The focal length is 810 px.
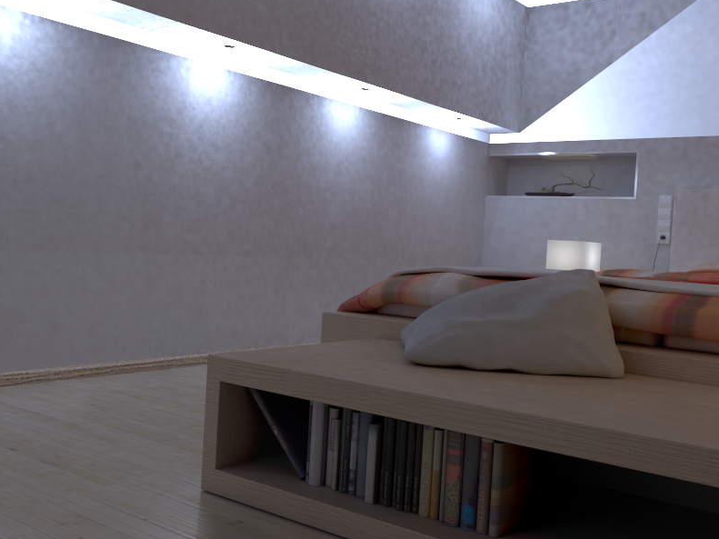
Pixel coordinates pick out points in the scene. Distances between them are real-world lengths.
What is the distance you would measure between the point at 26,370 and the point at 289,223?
1.47 metres

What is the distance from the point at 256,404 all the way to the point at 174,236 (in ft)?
5.53

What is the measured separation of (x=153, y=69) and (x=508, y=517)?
2.45 meters

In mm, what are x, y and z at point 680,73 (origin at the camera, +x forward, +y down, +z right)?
(4732, -1158, 1893)

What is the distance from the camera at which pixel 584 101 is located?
16.7 feet

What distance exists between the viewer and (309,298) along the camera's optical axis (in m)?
4.11

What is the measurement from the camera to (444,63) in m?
4.57

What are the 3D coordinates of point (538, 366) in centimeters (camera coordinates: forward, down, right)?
(175, 21, 39)

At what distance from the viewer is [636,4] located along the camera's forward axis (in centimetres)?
489

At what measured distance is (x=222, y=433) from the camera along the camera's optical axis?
179 centimetres

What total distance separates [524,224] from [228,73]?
249 centimetres

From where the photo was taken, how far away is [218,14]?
10.6 feet

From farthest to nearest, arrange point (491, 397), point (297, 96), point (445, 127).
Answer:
1. point (445, 127)
2. point (297, 96)
3. point (491, 397)

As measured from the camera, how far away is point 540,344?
1768 millimetres

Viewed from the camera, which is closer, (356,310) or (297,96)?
(356,310)

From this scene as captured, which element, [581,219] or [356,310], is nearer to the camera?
[356,310]

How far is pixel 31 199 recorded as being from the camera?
288cm

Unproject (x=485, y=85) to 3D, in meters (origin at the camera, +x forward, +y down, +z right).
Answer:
(4.96, -1.13, 0.78)

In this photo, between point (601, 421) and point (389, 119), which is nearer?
point (601, 421)

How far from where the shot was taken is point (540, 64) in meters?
5.28

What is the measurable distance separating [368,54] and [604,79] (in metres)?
1.79

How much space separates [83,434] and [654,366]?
59.3 inches

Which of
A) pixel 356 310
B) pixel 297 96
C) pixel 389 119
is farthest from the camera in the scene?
pixel 389 119
